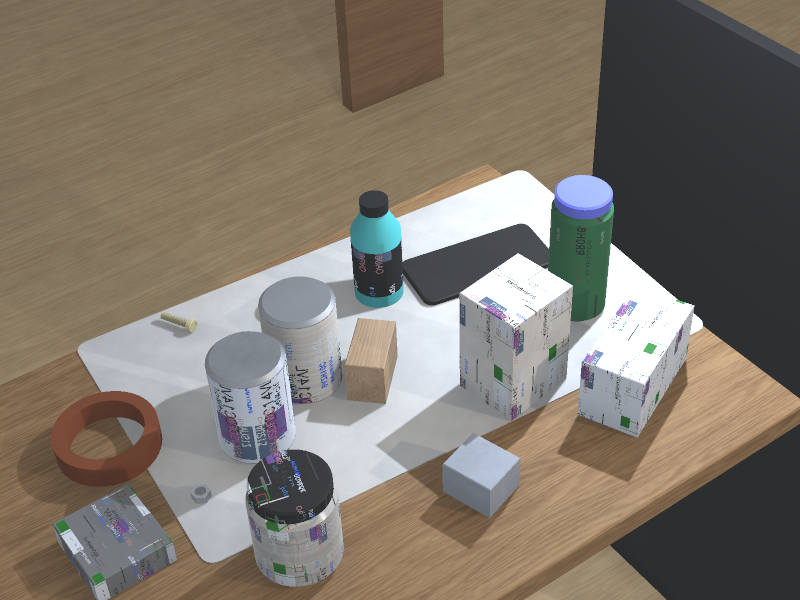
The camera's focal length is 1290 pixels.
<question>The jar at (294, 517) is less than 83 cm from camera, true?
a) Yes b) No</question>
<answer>b</answer>
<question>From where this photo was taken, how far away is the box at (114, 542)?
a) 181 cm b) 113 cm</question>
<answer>b</answer>
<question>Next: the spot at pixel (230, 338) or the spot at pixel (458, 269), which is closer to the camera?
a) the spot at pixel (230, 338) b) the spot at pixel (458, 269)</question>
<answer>a</answer>
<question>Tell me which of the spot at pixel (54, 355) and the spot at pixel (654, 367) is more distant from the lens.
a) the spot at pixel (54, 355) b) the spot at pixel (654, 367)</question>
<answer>a</answer>
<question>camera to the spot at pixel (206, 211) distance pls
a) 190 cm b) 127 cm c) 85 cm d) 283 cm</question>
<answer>d</answer>
